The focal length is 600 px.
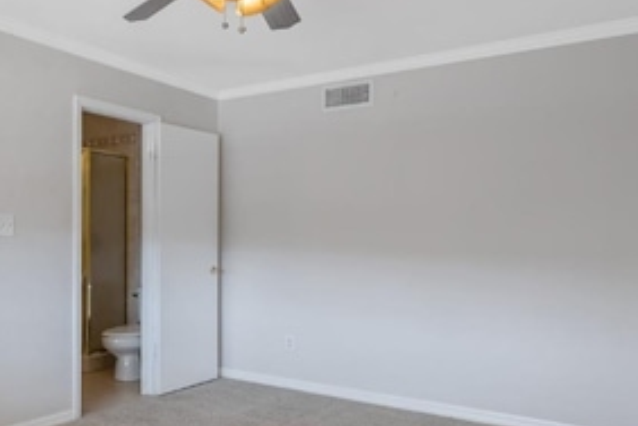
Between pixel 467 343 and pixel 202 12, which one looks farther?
pixel 467 343

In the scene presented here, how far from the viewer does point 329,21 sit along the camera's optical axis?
3528 millimetres

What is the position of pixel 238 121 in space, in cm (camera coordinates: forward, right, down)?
(500, -70, -75)

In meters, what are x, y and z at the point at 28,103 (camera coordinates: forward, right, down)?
(3.33, -1.72, -0.65)

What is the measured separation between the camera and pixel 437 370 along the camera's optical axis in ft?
13.9

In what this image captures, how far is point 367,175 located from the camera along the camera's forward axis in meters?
4.50

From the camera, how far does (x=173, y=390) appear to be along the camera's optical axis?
4.32 m

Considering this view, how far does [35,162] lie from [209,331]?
2040 millimetres

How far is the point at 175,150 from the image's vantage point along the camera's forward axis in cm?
442

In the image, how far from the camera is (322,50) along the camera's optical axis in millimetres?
4086

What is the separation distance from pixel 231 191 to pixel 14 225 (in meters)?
2.05

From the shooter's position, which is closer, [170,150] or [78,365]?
[78,365]

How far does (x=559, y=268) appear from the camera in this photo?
397 centimetres

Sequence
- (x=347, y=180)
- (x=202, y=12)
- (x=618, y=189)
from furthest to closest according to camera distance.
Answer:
(x=347, y=180) → (x=618, y=189) → (x=202, y=12)

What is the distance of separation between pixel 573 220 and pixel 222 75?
2532 millimetres

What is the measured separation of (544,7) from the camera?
3576mm

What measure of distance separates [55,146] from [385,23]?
2070 mm

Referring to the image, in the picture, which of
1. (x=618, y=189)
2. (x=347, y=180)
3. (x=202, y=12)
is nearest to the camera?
(x=202, y=12)

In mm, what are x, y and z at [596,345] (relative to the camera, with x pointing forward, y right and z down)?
(3862, 1531, 780)

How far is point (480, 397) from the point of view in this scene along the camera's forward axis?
162 inches

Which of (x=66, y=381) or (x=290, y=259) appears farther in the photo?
(x=290, y=259)

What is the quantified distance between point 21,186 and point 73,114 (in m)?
0.62

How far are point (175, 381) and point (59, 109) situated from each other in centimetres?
214
